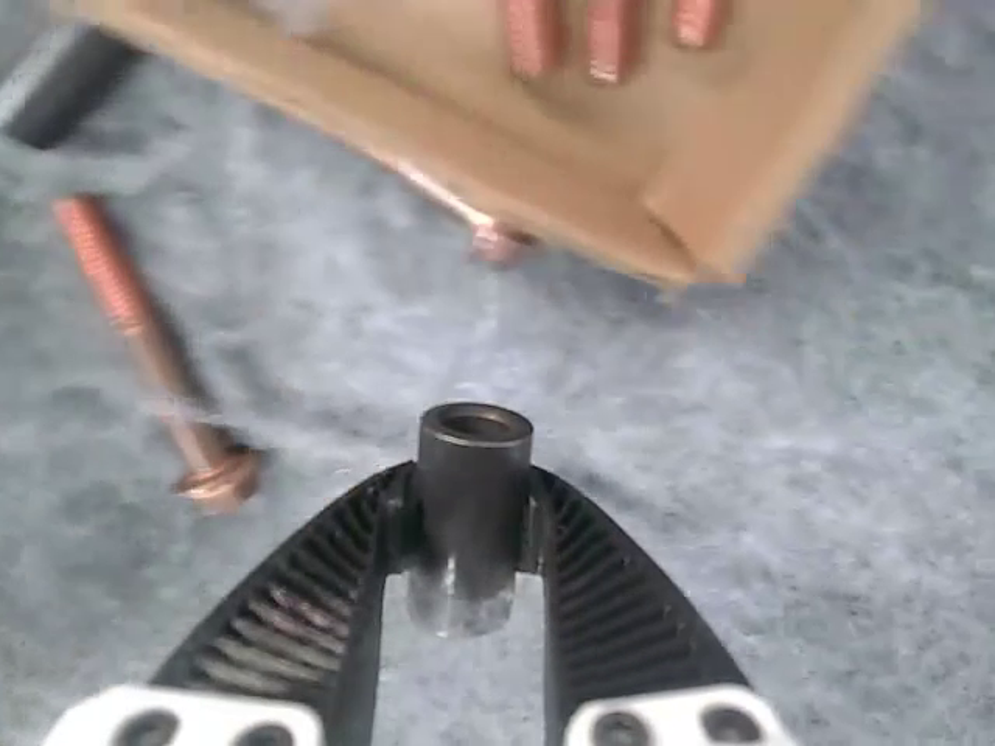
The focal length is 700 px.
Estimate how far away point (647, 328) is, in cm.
16.2
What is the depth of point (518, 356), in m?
0.166
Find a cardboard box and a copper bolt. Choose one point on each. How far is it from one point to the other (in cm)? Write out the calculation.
Cardboard box: at (661, 174), depth ≈ 14.8 cm
Copper bolt: at (700, 38), depth ≈ 13.7 cm
Difference in the image plane ≈ 2.4 cm
Depth difference = 14.8 − 13.7 = 1.1 cm
Total distance = √(difference in the image plane² + depth difference²) = √(2.4² + 1.1²) = 2.6 cm
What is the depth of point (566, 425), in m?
0.173
